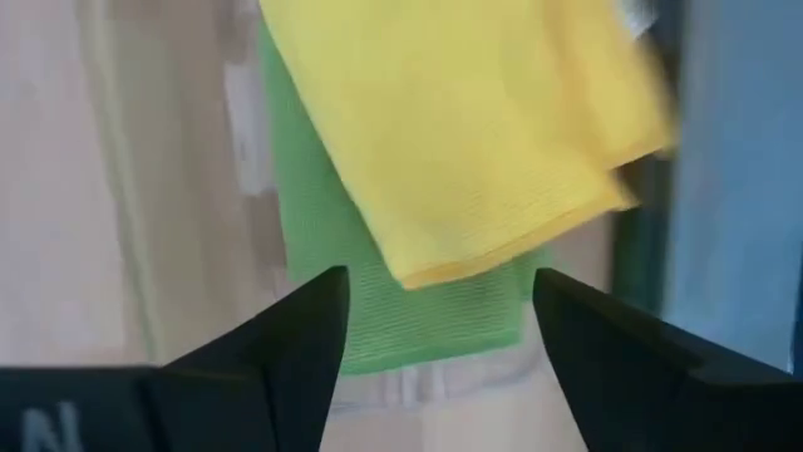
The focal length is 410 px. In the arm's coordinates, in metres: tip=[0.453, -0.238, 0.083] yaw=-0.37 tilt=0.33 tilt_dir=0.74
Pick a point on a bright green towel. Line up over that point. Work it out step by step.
Bright green towel: at (375, 289)
Going straight down, the gripper lands at: (413, 268)
Error right in the image: about -0.012 m
Error up in the image: about -0.011 m
Image right, in the arm's axes = (cos(yaw), sin(yaw)) = (cos(-0.37), sin(-0.37)) = (0.932, -0.362)
Image up, in the arm's axes = (-sin(yaw), cos(yaw)) = (0.362, 0.932)
Move = error right * image right + error up * image up = -0.012 * (0.932, -0.362) + (-0.011) * (0.362, 0.932) = (-0.015, -0.006) m
New position = tip + move = (0.453, -0.238) + (-0.015, -0.006) = (0.438, -0.244) m
Length of the move = sqrt((-0.015)^2 + (-0.006)^2) = 0.016 m
Already lined up (within 0.02 m)? 0.016 < 0.02, so yes
